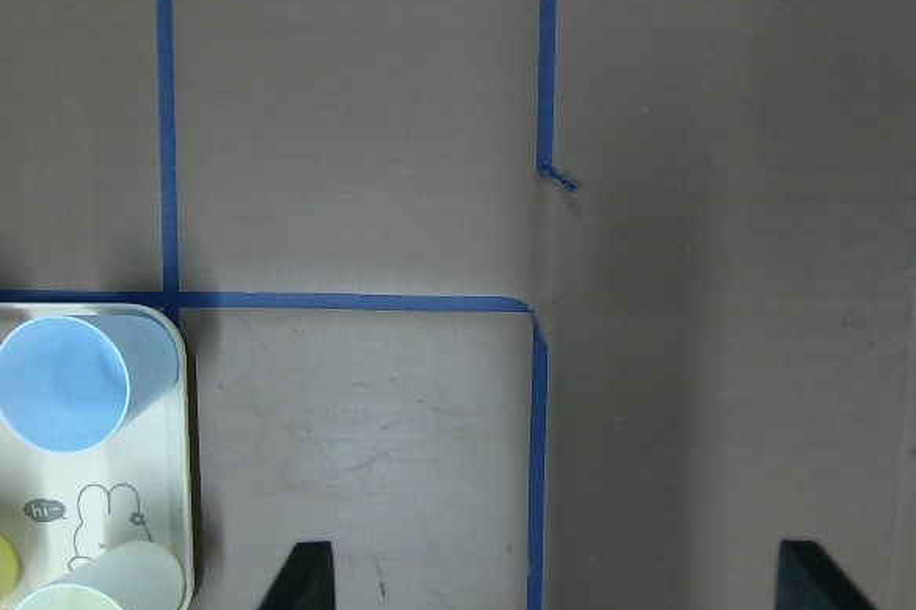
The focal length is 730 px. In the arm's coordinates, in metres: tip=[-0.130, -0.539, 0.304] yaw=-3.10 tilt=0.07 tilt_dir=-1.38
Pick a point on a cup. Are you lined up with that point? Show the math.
Cup: pixel (79, 373)
Spot straight below the gripper: (534, 361)
Offset right in the picture ≈ -0.287 m
Offset up in the picture ≈ 0.001 m
Picture right, in the arm's axes = (cos(yaw), sin(yaw)) = (cos(-3.10), sin(-3.10)) = (-0.999, -0.042)
Picture up, in the arm's axes = (-sin(yaw), cos(yaw)) = (0.042, -0.999)
Move = offset right × picture right + offset up × picture up = -0.287 × (-0.999, -0.042) + 0.001 × (0.042, -0.999) = (0.287, 0.011) m
New position = tip + move = (-0.130, -0.539) + (0.287, 0.011) = (0.157, -0.528) m
Distance to move = √(0.287² + 0.011²) = 0.287 m
Lined up (within 0.02 m)? 0.287 ≥ 0.02, so no
